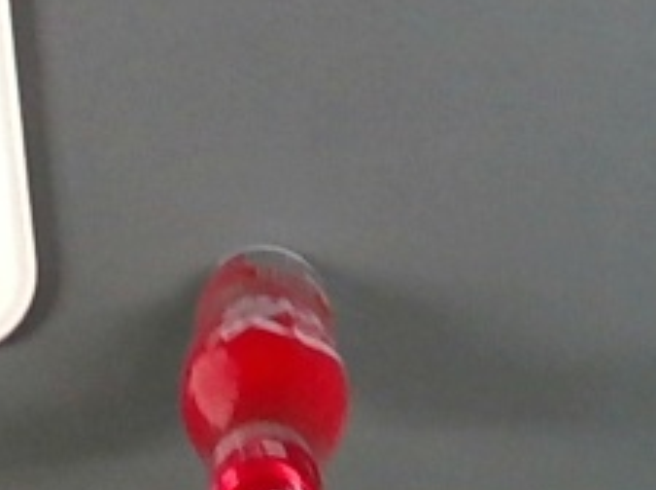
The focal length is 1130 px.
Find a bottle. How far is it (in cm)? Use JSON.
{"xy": [263, 374], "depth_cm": 31.3}
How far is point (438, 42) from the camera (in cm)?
42.8
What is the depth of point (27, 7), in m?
0.433
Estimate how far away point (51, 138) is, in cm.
43.8
